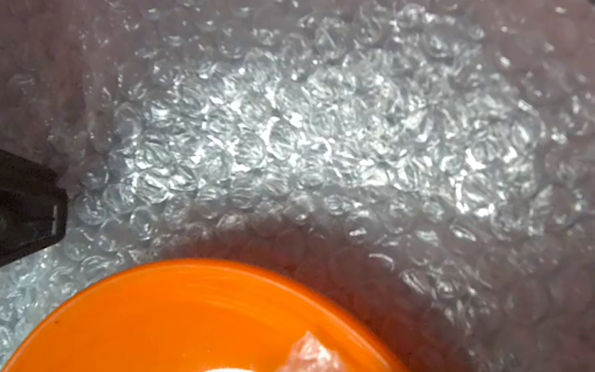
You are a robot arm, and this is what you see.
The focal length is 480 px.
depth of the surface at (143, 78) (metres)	0.167
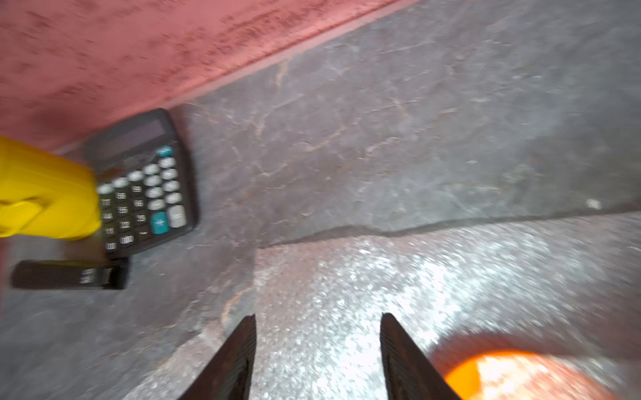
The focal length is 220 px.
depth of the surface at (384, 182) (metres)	0.234
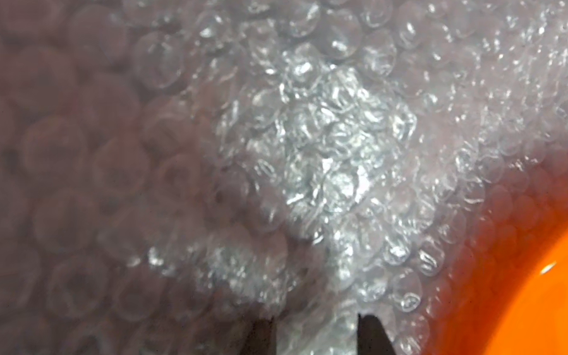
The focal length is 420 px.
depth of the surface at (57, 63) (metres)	0.078
